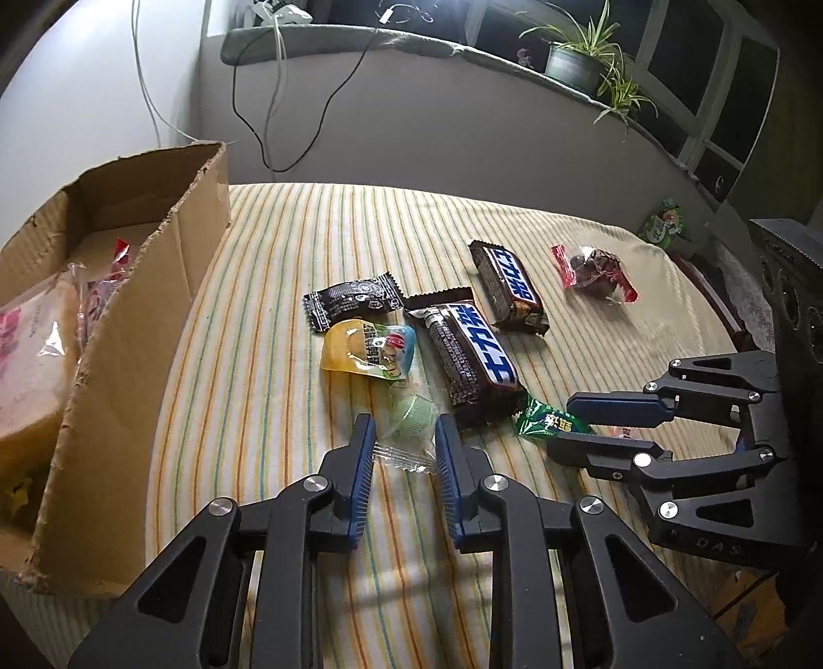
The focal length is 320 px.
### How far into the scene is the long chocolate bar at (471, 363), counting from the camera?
13.9 cm

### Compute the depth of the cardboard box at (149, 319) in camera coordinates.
9.5 cm

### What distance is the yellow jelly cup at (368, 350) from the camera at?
13.4 cm

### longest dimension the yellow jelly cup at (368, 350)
4.1 cm

